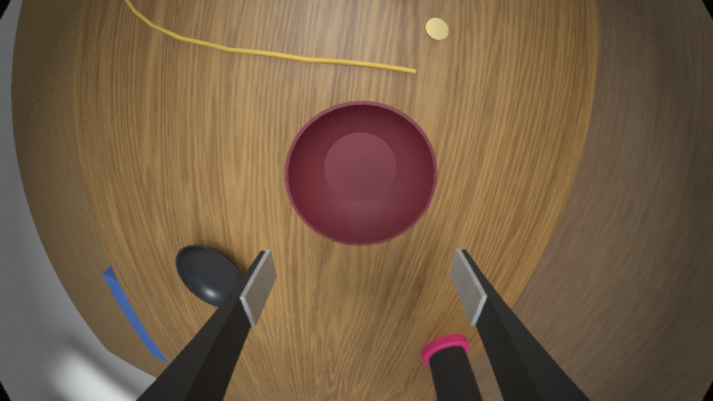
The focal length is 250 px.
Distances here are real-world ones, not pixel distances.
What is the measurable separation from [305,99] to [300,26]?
0.074 metres

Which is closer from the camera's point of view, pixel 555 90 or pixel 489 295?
pixel 489 295

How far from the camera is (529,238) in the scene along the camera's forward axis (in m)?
0.289

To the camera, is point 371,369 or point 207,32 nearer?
point 207,32

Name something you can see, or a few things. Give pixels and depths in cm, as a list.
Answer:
- coin (437, 29): 18.8 cm
- bowl (361, 173): 24.4 cm

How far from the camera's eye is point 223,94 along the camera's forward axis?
21.1 cm

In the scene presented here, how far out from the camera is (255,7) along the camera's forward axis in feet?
0.577

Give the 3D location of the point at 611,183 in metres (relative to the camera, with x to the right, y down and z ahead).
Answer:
(0.521, -0.035, 0.316)

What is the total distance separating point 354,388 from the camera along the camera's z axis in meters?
0.449

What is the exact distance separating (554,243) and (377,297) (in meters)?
0.493

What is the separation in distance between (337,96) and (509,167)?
8.08 inches

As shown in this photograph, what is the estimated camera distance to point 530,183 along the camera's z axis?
25.5 cm

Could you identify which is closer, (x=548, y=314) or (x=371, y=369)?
(x=371, y=369)

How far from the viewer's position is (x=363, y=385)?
0.444 m

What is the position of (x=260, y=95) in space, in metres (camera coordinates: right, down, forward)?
(-0.093, -0.102, 0.214)

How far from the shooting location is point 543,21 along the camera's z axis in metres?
0.173

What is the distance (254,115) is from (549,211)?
385 millimetres

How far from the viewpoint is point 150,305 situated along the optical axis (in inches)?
13.72
